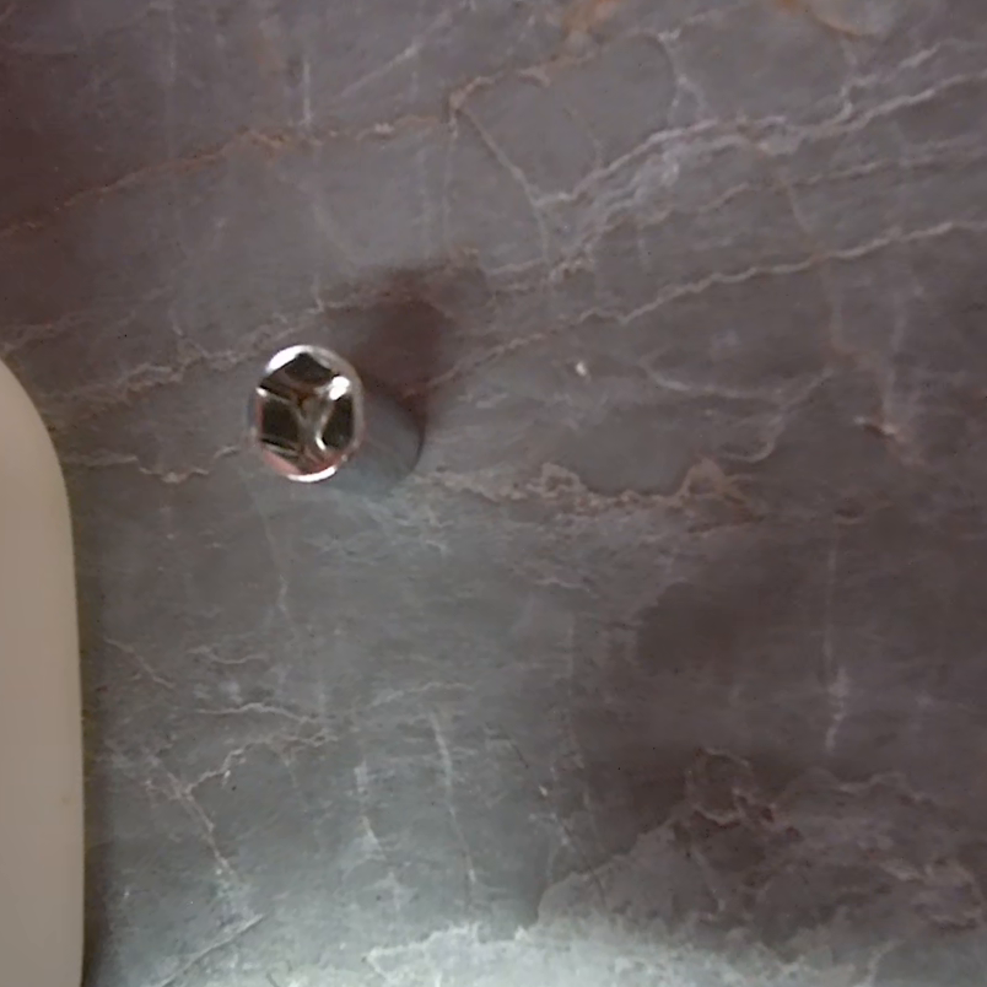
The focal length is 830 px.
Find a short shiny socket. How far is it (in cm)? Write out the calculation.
Position in the image: (329, 431)
Endpoints: (287, 476), (365, 385)
Apparent span = sqrt((365 - 287)^2 + (476 - 385)^2) = 120 px
Physical span ≈ 1.6 cm
Depth = focal length * physical span / apparent span = 830 * 1.6 / 120 = 11.1 cm
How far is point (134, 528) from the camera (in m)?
0.15
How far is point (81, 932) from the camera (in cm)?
14.4
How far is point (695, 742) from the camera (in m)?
0.13
